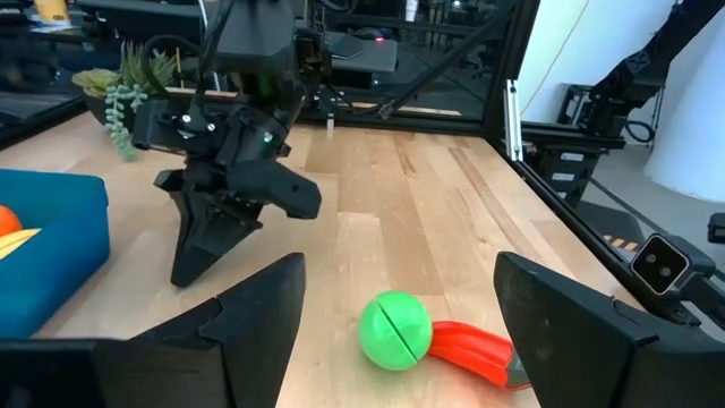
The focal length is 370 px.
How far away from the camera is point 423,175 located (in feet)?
1.727

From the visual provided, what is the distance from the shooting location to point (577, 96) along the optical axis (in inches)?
119.90

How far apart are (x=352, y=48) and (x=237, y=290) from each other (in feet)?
3.600

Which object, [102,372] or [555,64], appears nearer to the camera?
[102,372]

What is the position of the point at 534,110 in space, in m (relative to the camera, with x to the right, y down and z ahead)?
(1.434, -0.831, 3.110)

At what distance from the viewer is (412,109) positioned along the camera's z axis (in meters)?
0.733

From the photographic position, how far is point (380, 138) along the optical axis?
2.107ft

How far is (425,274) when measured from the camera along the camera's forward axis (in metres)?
0.336

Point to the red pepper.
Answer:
(477, 351)

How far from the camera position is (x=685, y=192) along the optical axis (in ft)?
8.462

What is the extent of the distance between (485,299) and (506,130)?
1.346 feet

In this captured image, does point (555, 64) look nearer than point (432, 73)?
No

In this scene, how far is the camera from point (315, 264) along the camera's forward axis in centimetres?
33.3

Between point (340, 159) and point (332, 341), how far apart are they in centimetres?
33.4

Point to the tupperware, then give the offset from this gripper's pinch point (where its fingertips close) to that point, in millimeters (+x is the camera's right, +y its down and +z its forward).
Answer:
(51, 245), offset (-219, 6, 131)

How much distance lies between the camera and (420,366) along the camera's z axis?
9.70 inches

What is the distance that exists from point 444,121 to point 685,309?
0.487m

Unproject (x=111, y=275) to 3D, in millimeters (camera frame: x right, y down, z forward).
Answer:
(-205, 55, 293)

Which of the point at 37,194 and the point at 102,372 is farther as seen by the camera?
the point at 37,194
